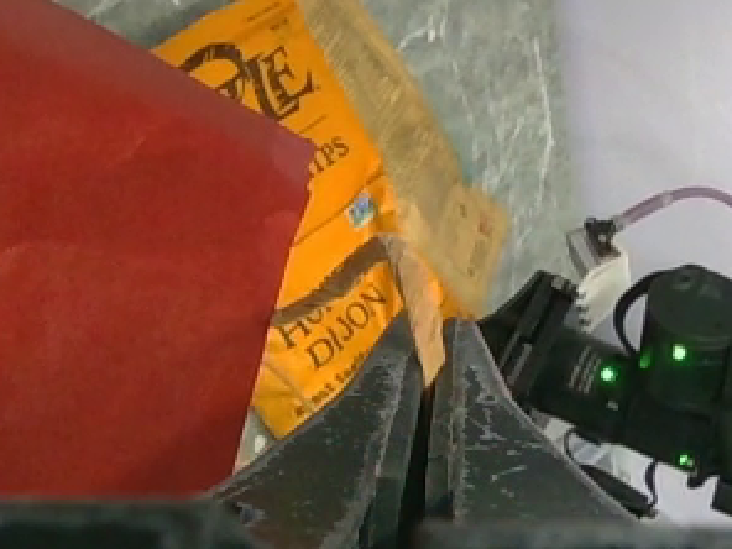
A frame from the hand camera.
the point at 656,112 camera depth ... 898 millimetres.
the point at 592,142 depth value ... 952 millimetres.
the point at 411,38 camera range ... 730 millimetres.
more distant of the point at 713,325 / the point at 508,201 ... The point at 508,201.
